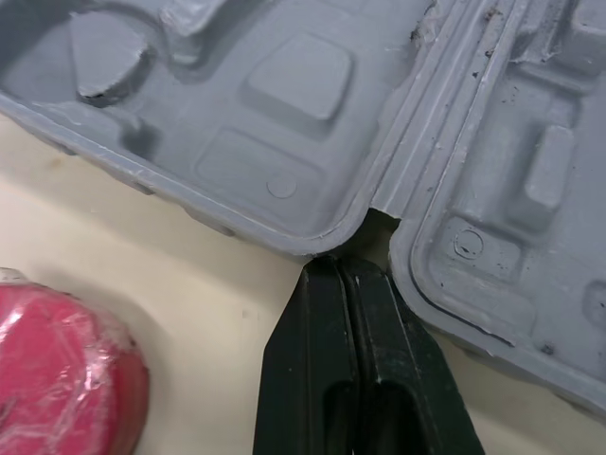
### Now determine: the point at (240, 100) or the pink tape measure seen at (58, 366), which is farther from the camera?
The point at (240, 100) is the more distant one.

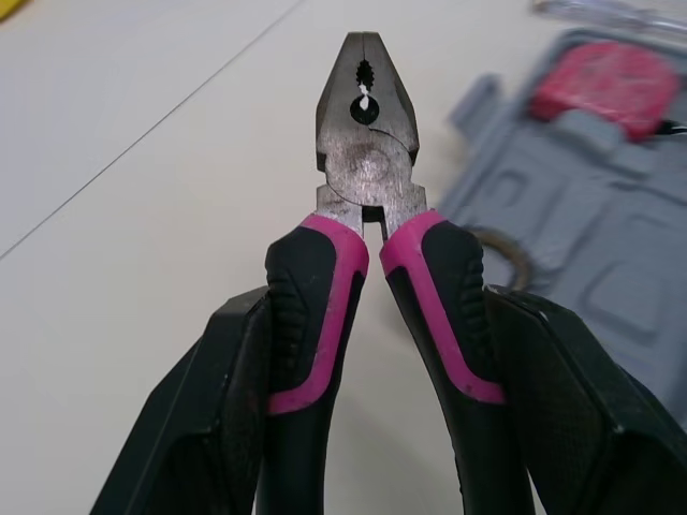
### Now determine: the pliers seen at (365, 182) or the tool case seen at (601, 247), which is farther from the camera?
The tool case is the more distant one.

